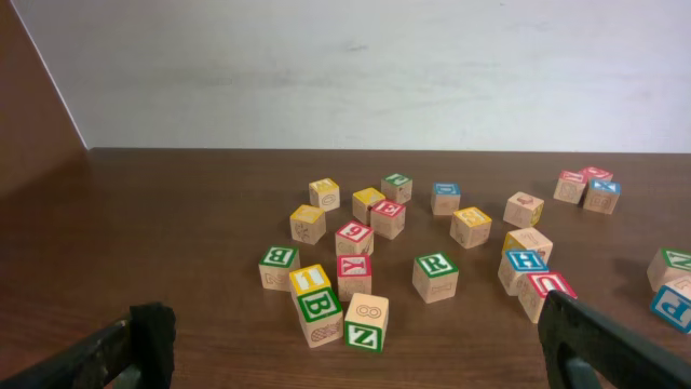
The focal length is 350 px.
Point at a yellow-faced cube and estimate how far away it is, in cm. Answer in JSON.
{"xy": [308, 217], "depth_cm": 39.2}
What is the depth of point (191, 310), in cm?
31.8
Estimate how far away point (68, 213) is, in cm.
46.8
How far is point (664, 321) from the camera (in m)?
0.294
